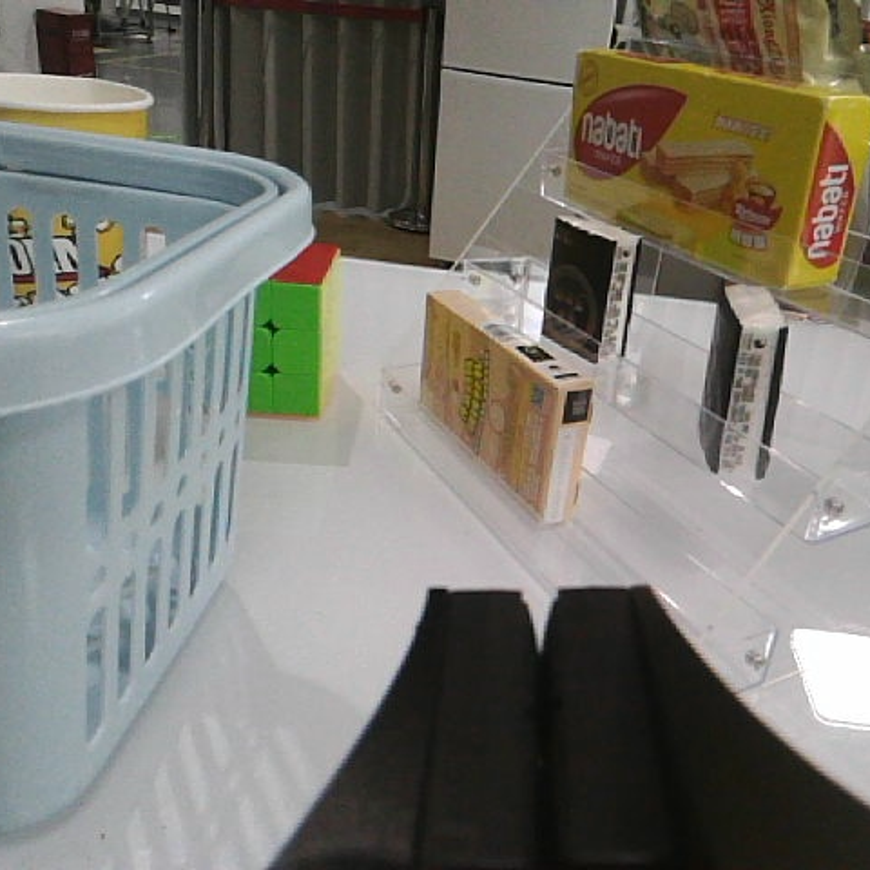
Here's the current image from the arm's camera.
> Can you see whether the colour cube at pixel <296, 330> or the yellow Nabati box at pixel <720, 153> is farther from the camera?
The colour cube.
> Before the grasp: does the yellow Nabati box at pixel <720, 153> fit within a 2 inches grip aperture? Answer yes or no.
No.
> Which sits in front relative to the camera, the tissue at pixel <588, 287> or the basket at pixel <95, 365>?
The basket.
